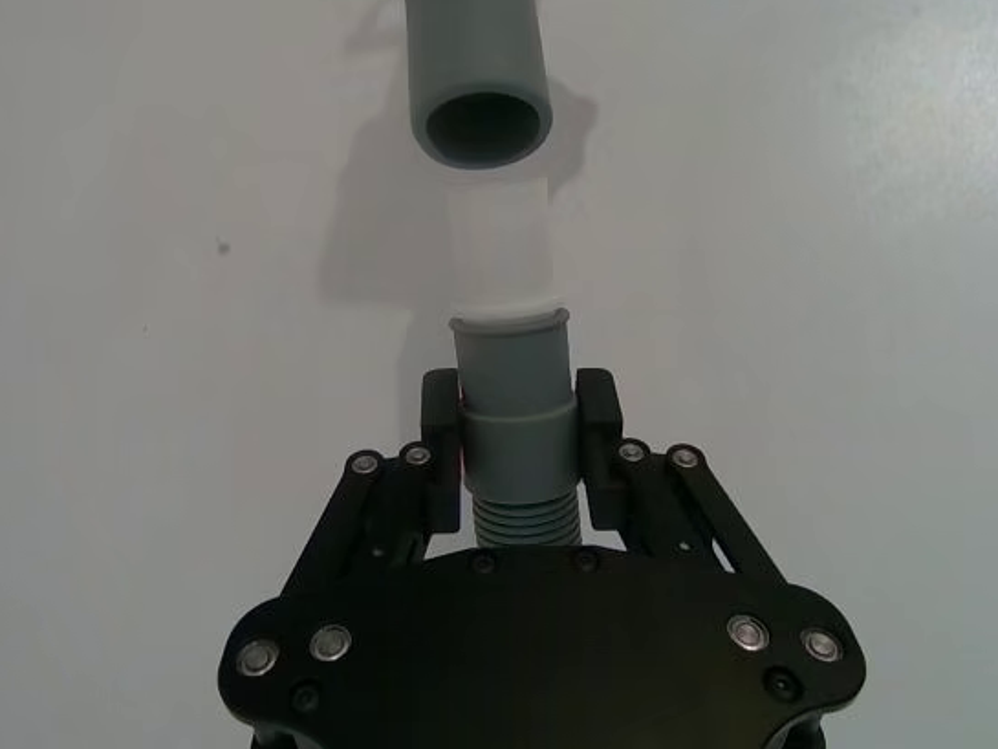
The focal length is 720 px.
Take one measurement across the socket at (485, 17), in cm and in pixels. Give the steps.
Real size ≈ 2.9 cm
Opposite edges: (406, 26), (537, 12)
Size in pixels = sqrt((537 - 406)^2 + (26 - 12)^2) = 132 px
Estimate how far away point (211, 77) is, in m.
0.339
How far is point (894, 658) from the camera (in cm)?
20.7
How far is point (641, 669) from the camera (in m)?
0.092
